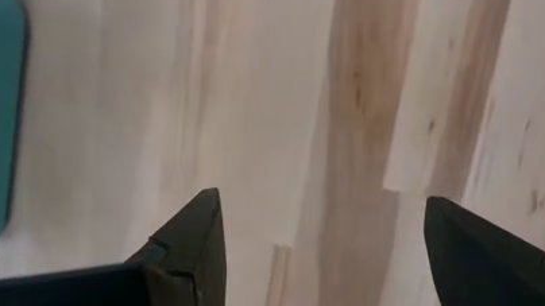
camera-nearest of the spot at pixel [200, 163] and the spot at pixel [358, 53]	the spot at pixel [358, 53]
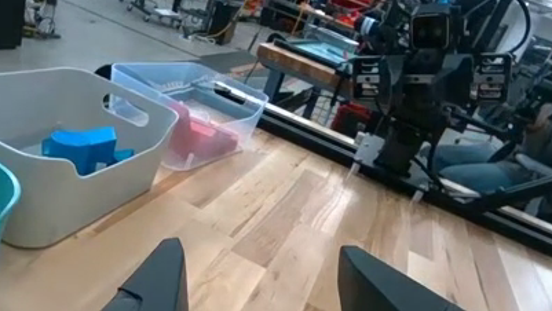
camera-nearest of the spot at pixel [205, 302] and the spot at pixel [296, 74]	the spot at pixel [205, 302]
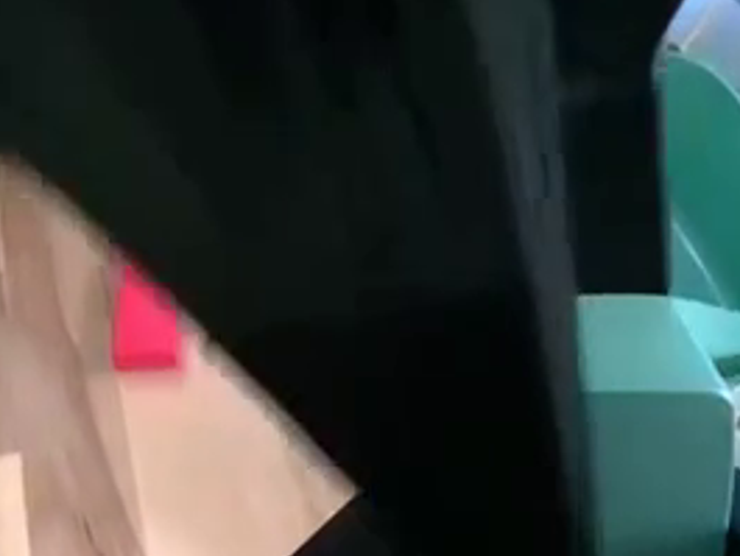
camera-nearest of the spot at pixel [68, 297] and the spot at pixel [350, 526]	the spot at pixel [350, 526]
